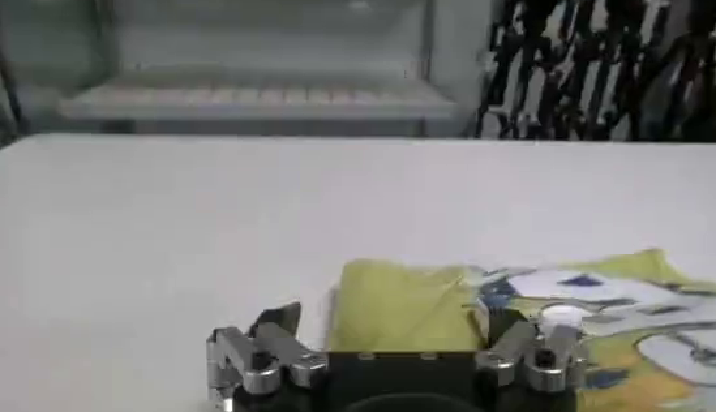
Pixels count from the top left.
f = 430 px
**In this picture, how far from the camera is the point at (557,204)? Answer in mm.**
The camera is 432 millimeters from the point at (557,204).

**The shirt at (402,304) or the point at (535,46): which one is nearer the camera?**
The shirt at (402,304) is the nearer one.

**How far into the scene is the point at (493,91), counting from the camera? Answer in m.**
1.294 meters, roughly.

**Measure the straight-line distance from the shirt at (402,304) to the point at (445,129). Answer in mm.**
I get 1224 millimeters.

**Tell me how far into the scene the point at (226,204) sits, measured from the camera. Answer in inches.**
The camera is 16.0 inches from the point at (226,204).

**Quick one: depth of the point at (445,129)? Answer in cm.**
That's 143.6 centimeters.

